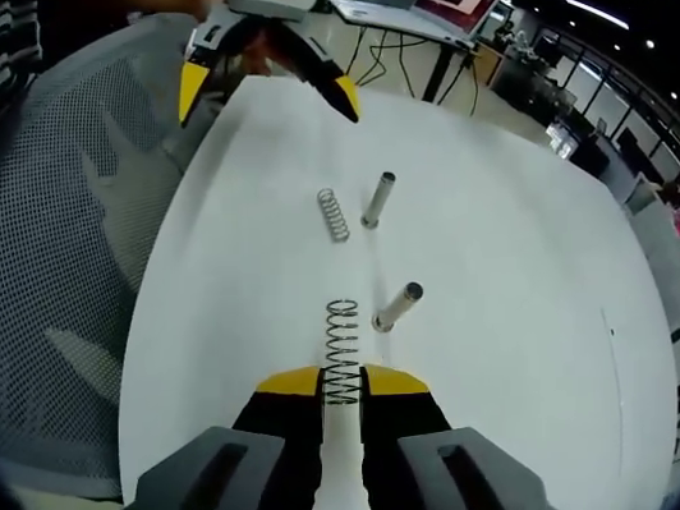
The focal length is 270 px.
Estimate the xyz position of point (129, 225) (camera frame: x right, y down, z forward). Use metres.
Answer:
(-0.201, -0.028, 0.202)

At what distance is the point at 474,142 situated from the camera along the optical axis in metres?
0.421

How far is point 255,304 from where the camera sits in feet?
0.618

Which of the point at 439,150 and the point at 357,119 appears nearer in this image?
the point at 357,119

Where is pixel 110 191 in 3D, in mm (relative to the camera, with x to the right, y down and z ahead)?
(-213, -59, 180)

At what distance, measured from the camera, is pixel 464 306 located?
22.3 cm

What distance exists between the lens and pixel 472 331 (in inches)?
8.28

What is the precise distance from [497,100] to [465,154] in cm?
474.4

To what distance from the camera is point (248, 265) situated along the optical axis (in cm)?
20.5

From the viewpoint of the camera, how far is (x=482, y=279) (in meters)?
0.245

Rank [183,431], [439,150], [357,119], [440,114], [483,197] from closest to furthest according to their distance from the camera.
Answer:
1. [183,431]
2. [357,119]
3. [483,197]
4. [439,150]
5. [440,114]

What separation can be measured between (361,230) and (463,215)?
0.135 meters

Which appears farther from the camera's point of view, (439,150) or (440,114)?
(440,114)

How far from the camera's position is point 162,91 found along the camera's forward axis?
0.726ft

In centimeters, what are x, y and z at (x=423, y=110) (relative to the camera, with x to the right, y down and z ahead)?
(16.0, -27.3, 44.5)

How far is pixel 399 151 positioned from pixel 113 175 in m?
0.339

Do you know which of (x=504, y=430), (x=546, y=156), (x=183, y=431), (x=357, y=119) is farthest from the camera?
(x=546, y=156)

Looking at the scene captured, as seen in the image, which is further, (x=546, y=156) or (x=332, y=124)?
(x=546, y=156)

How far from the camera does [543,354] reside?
0.209 meters

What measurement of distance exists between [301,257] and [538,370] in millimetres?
257

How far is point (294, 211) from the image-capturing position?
24.4cm

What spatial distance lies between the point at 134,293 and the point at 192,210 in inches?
3.82

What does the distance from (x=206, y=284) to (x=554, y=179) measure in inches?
26.30
